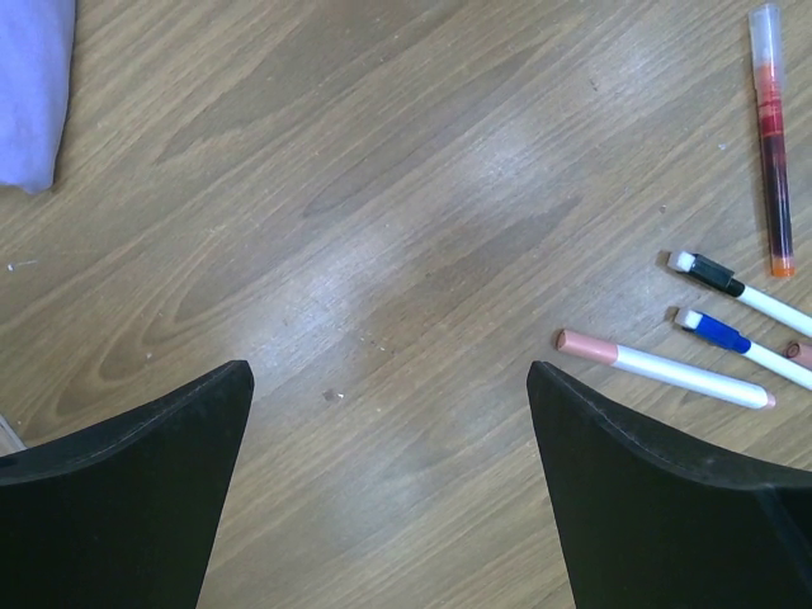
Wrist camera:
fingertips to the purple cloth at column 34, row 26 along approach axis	18.8 cm.
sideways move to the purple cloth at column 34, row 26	18.2 cm left.
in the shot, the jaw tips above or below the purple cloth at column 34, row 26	Below.
